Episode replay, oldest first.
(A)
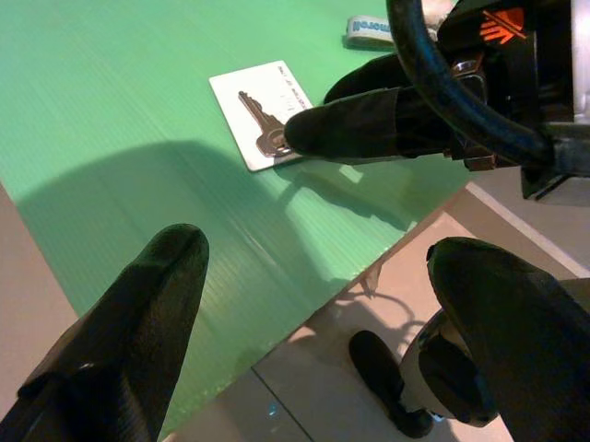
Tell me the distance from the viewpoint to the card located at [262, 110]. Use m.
0.214

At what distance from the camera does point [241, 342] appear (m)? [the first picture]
0.152

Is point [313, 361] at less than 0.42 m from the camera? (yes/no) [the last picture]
No

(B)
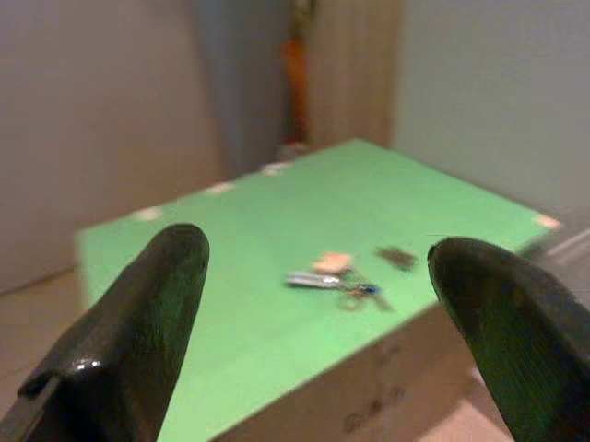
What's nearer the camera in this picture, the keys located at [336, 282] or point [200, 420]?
point [200, 420]

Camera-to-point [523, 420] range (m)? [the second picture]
0.070

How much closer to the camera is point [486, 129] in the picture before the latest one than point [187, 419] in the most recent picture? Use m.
0.275

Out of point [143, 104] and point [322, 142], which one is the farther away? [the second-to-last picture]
point [143, 104]

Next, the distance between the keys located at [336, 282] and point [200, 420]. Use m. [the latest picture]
0.213

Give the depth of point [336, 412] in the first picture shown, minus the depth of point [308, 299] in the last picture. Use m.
0.173

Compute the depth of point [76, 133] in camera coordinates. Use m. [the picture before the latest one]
0.199

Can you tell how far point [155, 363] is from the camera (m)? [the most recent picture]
0.069

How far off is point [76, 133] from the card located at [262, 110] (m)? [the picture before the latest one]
0.101

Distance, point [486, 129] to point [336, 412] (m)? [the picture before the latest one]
0.656

